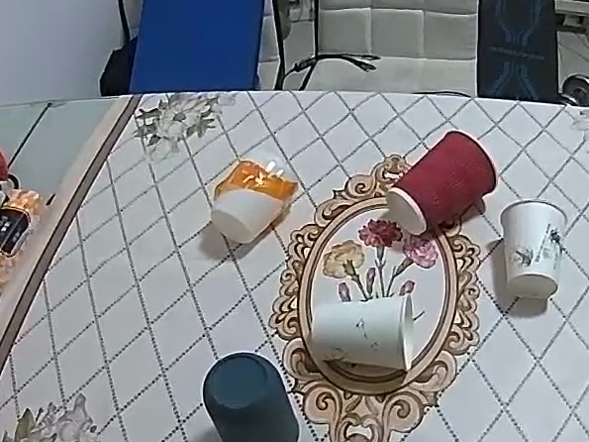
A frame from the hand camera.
Input: If the camera photo were rotated 360 degrees, which side of the dark teal cup at pixel (249, 411) would the red cup at pixel (442, 193) appear on: right or left?
Output: right
Input: If the dark teal cup at pixel (249, 411) is tapped gently on its right side as the camera sees it, so it shifts a bit, are the red cup at pixel (442, 193) and the dark teal cup at pixel (249, 411) further apart or closer together afterwards?
Output: further apart
Input: If you ran np.fliplr on the photo, which side would the white cup at pixel (532, 250) appear on, left or right?
Output: left
